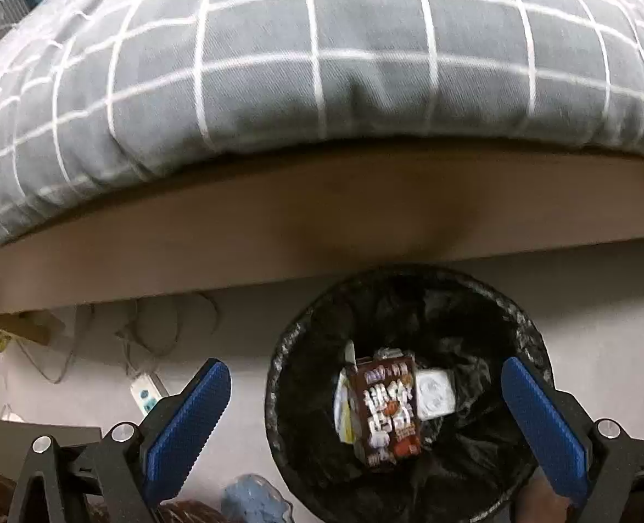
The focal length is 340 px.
The white packet located at column 434, row 393 and the black-lined trash bin located at column 290, row 348: which of them is farther from the lens? Given the white packet located at column 434, row 393 and the black-lined trash bin located at column 290, row 348, the farther one from the lens is the white packet.
If you measured from the camera, how much farther would the brown snack box located at column 387, row 408 be than the surface at column 580, row 136? [centimetres] The additional distance from the camera to the brown snack box located at column 387, row 408, beyond the surface at column 580, row 136, is 27.5 centimetres.
how far apart the black-lined trash bin located at column 290, row 348 and the white packet located at column 434, row 393
[centimetres] The vector from the black-lined trash bin located at column 290, row 348 to the white packet located at column 434, row 393 has a length of 26.3 centimetres.
Is the surface at column 282, row 401 out past 10 centimetres from the camera? yes
Looking at this photo, what's the depth of the surface at column 483, row 245? [centimetres] By my estimate, the surface at column 483, row 245 is 30.3 centimetres from the camera.
Relative to the camera, is the surface at column 175, row 79 farther off than the surface at column 324, row 374? no
